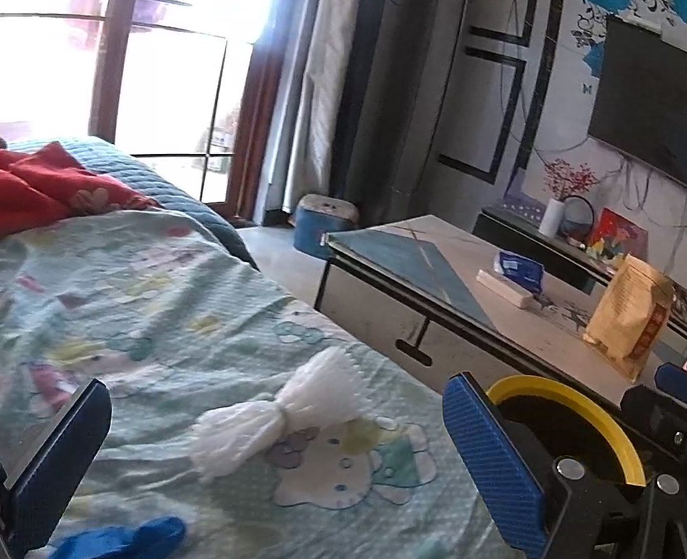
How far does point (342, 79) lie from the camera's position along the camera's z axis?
179.9 cm

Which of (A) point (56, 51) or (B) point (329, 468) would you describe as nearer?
(B) point (329, 468)

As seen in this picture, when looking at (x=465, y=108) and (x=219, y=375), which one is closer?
(x=219, y=375)

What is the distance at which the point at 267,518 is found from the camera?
7.94 inches

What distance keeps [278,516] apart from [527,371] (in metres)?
0.742

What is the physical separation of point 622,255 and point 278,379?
7.460 feet

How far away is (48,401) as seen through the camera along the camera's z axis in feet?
0.686

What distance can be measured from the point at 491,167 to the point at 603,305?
169.9cm

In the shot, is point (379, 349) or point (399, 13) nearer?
point (379, 349)

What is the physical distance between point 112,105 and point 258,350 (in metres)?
1.531

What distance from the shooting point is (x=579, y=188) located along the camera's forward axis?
195.4 cm

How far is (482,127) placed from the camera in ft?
7.664

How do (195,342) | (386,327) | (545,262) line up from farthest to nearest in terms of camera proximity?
(545,262), (386,327), (195,342)

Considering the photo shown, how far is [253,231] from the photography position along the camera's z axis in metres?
2.129

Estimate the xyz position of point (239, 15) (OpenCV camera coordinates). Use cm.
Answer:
(-45.6, -129.2, 165.3)

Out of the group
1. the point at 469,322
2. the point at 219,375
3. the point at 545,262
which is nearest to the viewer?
the point at 219,375

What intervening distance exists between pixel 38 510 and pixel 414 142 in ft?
7.953

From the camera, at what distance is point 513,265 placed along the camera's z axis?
1.113 meters

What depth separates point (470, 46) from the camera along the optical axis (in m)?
2.225

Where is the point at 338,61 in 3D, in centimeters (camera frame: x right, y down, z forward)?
(1.0, -102.5, 174.7)

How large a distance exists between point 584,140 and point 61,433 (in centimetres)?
252.6

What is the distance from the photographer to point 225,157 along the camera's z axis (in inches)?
79.70

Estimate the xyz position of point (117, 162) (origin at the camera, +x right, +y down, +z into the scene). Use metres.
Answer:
(-0.622, -0.330, 0.983)
